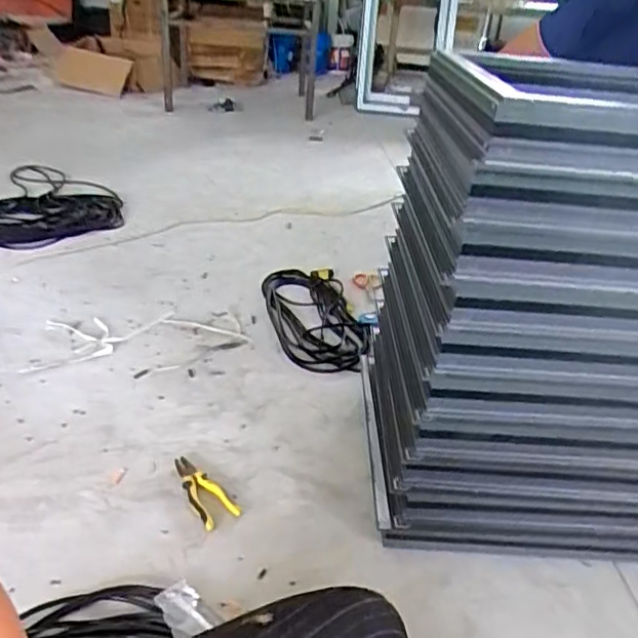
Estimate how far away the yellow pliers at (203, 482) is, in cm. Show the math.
Edges: (174, 460), (214, 527)
Real size parallel to the image plane ≈ 15.4 cm
Size in pixels = √((214 − 174)² + (527 − 460)²) = 78 px
Focal length ≈ 620 px
Depth = focal length × real size ÷ size in pixels = 620 × 15.4 ÷ 78 = 122.4 cm
